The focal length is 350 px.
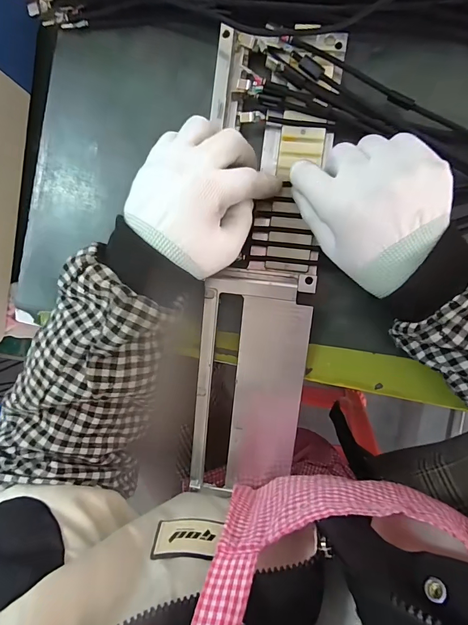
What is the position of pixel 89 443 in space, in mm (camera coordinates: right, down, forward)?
(-105, 95, 252)

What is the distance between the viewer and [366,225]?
0.655ft

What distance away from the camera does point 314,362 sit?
281 millimetres

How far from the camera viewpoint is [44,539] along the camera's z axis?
0.712 ft

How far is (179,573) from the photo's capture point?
0.196 m

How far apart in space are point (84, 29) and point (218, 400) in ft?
1.081

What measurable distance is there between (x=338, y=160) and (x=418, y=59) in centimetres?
12.7

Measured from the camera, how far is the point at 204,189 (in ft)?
0.678

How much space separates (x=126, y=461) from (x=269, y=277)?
19.1 centimetres

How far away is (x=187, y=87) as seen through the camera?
0.294 metres

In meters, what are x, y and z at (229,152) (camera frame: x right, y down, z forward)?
(-0.003, -0.105, 0.227)

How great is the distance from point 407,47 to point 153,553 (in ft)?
1.288

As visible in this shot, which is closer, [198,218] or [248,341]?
[198,218]

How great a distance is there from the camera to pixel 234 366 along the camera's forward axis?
11.31 inches

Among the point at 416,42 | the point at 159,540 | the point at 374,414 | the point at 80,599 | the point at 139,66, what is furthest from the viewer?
the point at 374,414

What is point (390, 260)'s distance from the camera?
211 mm

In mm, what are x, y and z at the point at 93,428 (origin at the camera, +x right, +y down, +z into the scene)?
(-102, 84, 250)

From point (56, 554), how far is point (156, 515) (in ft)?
0.201

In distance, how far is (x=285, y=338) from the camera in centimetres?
27.7

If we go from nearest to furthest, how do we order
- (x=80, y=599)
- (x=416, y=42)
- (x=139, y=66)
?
(x=80, y=599), (x=416, y=42), (x=139, y=66)

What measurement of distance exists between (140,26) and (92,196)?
143mm

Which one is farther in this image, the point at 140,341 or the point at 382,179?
the point at 140,341

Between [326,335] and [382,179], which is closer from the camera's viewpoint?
[382,179]
